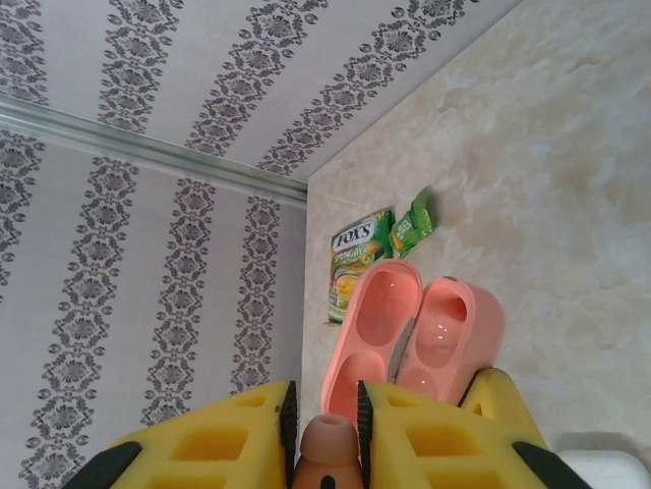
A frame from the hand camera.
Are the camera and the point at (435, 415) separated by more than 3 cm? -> Yes.
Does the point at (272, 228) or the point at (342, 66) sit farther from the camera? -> The point at (272, 228).
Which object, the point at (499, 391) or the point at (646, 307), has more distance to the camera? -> The point at (646, 307).
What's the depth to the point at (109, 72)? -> About 53.4 cm.
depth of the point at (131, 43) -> About 48.8 cm.
